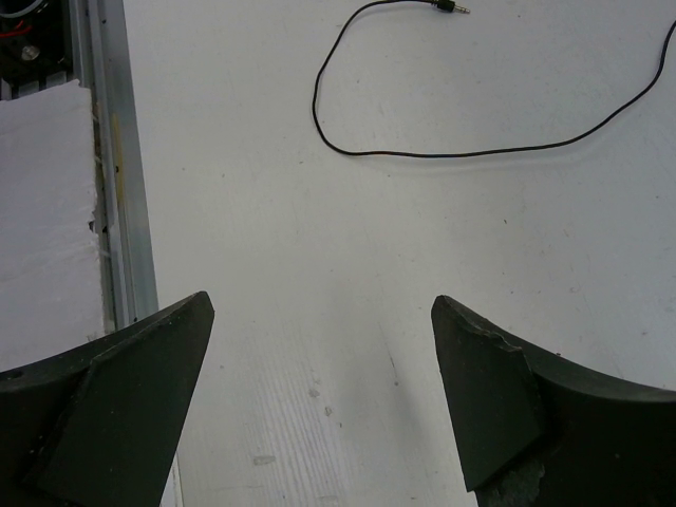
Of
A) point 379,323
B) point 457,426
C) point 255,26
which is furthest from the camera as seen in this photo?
point 255,26

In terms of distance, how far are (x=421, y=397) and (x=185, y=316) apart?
184 mm

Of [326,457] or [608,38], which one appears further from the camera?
[608,38]

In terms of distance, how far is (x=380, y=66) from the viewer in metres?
0.355

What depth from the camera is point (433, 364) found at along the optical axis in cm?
27.0

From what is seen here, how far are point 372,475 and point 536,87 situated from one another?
31.1cm

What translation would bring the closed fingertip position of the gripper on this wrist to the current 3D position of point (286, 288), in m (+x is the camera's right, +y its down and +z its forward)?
(-0.031, 0.005, 0.152)

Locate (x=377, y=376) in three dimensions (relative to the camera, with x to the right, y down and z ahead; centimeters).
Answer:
(2.6, 7.7, 27.2)

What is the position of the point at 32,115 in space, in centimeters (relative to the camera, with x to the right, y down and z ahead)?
(-29.7, -14.0, 39.7)

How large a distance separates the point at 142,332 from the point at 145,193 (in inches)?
11.03

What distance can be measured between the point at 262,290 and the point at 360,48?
23.2 centimetres

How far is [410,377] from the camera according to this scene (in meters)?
0.269

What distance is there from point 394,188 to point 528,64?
0.154 metres

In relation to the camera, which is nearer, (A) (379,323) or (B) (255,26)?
(A) (379,323)

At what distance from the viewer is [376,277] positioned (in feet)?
0.966

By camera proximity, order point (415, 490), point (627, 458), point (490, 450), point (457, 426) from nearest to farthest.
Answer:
1. point (627, 458)
2. point (490, 450)
3. point (457, 426)
4. point (415, 490)

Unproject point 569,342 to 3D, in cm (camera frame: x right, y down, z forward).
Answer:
(14.8, 5.3, 26.2)

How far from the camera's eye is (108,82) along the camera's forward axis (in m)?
0.404

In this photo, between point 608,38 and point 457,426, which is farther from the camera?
point 608,38

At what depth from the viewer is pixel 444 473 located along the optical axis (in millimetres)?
248

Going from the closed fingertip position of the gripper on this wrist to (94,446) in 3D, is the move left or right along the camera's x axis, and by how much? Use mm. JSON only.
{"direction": "left", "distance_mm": 41}

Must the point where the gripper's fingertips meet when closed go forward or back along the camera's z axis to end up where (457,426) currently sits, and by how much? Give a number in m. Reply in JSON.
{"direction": "back", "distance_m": 0.026}

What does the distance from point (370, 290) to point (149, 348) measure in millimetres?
202

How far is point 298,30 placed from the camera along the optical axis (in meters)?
0.382

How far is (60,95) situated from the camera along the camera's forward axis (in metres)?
0.400

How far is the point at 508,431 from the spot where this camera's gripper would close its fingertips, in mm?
77

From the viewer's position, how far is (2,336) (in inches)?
12.71
